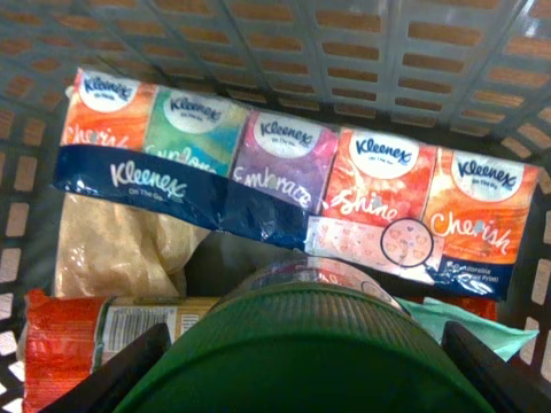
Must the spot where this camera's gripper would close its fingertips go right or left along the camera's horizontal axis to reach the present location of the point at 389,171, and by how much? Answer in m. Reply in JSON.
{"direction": "right", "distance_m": 0.053}

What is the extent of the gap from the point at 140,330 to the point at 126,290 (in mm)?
40

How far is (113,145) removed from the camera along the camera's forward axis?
0.22 m

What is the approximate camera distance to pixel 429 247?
18.9cm

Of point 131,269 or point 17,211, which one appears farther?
point 17,211

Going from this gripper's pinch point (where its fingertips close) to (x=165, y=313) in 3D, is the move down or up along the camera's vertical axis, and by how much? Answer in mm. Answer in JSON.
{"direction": "down", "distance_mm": 34}

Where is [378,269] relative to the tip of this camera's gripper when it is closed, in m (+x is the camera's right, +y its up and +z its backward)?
(0.048, 0.001, -0.102)

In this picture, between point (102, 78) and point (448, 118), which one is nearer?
point (448, 118)

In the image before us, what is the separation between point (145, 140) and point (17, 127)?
131 mm

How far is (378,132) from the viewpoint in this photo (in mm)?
196

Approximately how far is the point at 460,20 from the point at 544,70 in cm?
4.4

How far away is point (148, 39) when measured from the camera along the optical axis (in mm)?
201

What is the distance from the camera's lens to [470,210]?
186 millimetres

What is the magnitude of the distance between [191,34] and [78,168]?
10.3cm

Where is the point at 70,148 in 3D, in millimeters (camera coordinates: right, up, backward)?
(-119, 34, -226)

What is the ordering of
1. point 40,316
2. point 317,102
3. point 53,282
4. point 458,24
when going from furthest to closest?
point 53,282, point 40,316, point 317,102, point 458,24

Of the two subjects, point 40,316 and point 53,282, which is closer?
point 40,316

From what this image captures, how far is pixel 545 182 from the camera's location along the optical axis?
0.659 feet

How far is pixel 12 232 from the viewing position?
29.4 cm

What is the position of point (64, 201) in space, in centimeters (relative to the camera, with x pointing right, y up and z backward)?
(-15.8, 0.4, -29.4)

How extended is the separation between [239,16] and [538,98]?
0.443 ft

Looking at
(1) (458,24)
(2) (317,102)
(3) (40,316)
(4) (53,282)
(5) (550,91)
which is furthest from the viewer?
(4) (53,282)

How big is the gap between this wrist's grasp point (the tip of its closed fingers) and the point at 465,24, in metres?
0.12

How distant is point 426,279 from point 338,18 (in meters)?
0.13

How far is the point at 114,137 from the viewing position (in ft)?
0.73

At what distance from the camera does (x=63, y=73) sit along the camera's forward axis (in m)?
0.27

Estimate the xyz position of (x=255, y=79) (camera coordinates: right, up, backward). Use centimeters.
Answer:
(-1.1, 7.2, -21.4)
